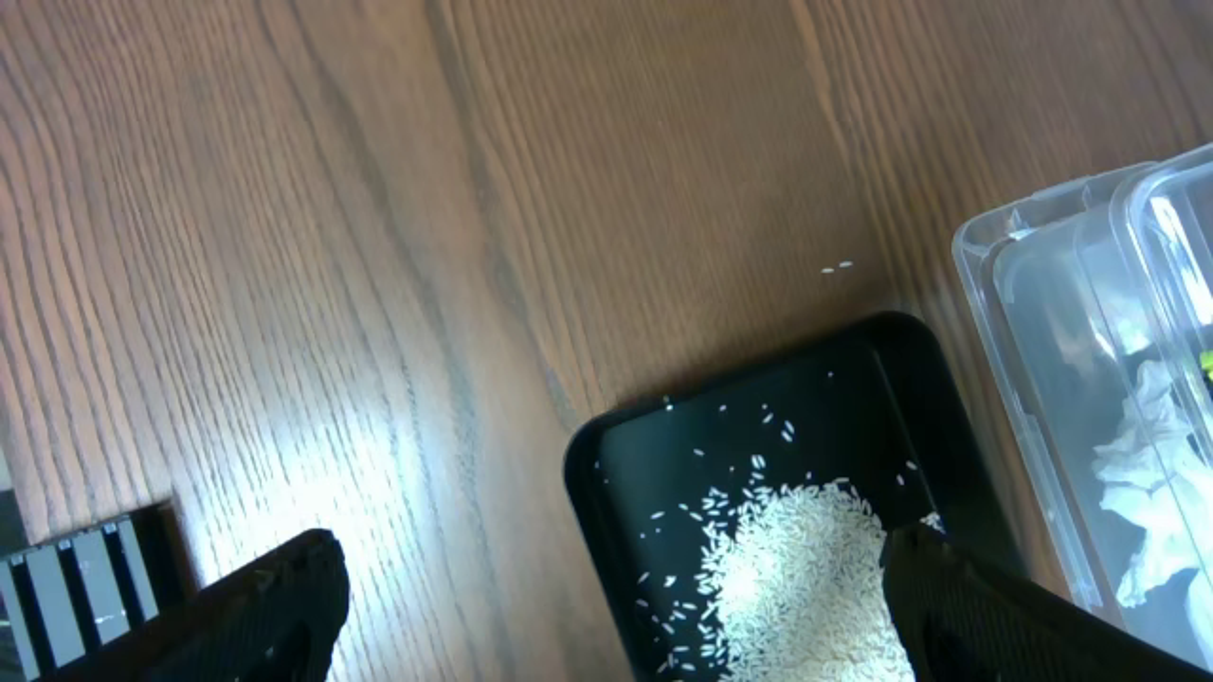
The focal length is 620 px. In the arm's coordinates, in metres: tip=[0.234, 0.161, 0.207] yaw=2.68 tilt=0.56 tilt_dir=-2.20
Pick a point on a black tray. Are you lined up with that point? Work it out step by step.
Black tray: at (861, 389)
Where the gripper would land: (561, 448)
Gap right in the picture ≈ 0.155 m
Gap up in the picture ≈ 0.031 m
Picture right, in the arm's axes = (cos(yaw), sin(yaw)) = (cos(2.68), sin(2.68)) = (-0.895, 0.445)
Picture up, in the arm's axes = (-sin(yaw), cos(yaw)) = (-0.445, -0.895)
Move = gap right · picture right + gap up · picture up = 0.155 · (-0.895, 0.445) + 0.031 · (-0.445, -0.895) = (-0.153, 0.041) m
New position = tip + move = (0.234, 0.161) + (-0.153, 0.041) = (0.081, 0.202) m
Distance to move = √((-0.153)² + 0.041²) = 0.158 m
Lined up (within 0.02 m)? 0.158 ≥ 0.02, so no
